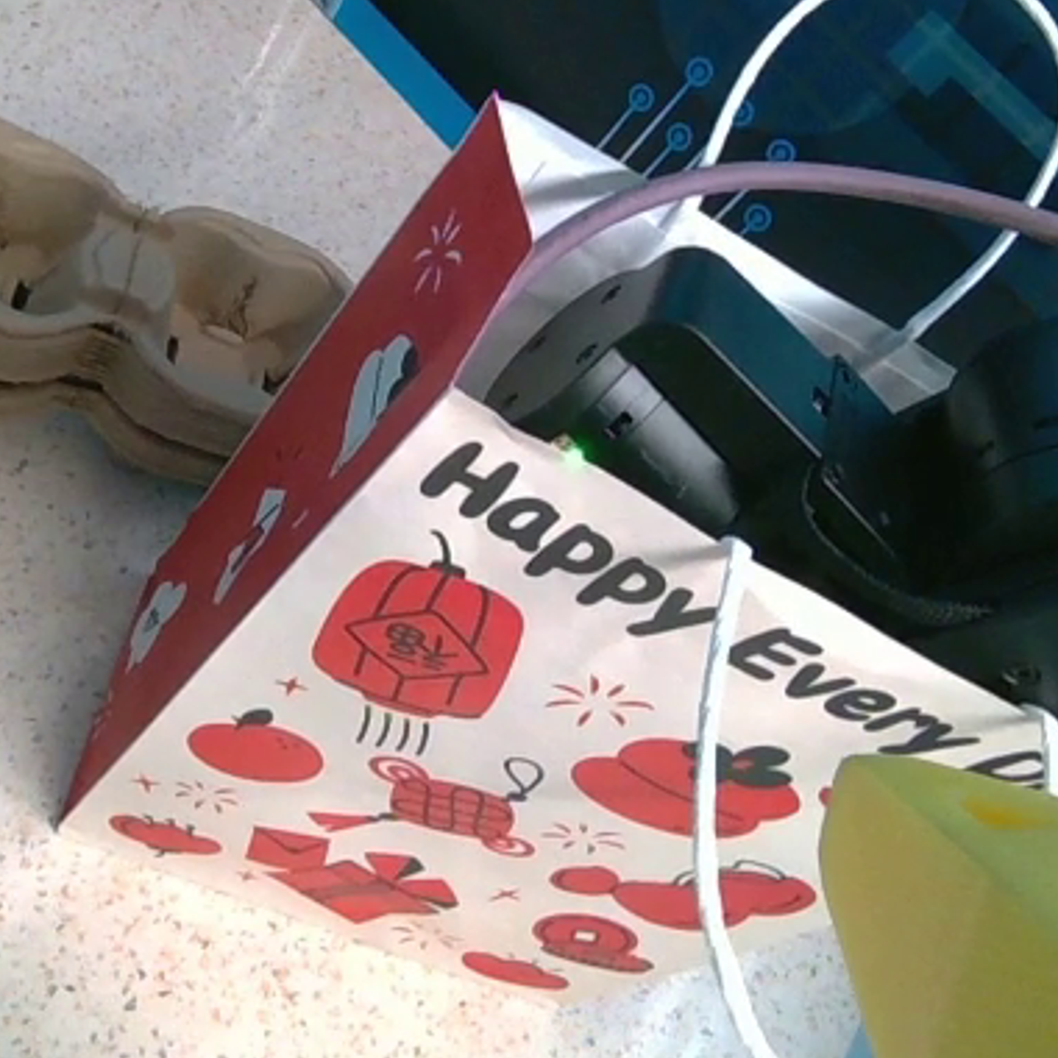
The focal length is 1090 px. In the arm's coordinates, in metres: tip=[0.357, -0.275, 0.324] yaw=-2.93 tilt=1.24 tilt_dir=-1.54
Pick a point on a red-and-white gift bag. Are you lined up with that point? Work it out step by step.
Red-and-white gift bag: pixel (599, 691)
Where the gripper would land, going straight down: left of the picture
Gap right in the picture ≈ 0.108 m
Gap up in the picture ≈ 0.082 m
Picture right, in the arm's axes = (cos(yaw), sin(yaw)) = (cos(-2.93), sin(-2.93)) = (-0.978, -0.210)
Picture up, in the arm's axes = (-sin(yaw), cos(yaw)) = (0.210, -0.978)
Move = gap right × picture right + gap up × picture up = 0.108 × (-0.978, -0.210) + 0.082 × (0.210, -0.978) = (-0.088, -0.103) m
Target = tip + move = (0.357, -0.275) + (-0.088, -0.103) = (0.269, -0.378) m
Distance to move = √((-0.088)² + (-0.103)²) = 0.135 m
Lined up (within 0.02 m)? 0.135 ≥ 0.02, so no
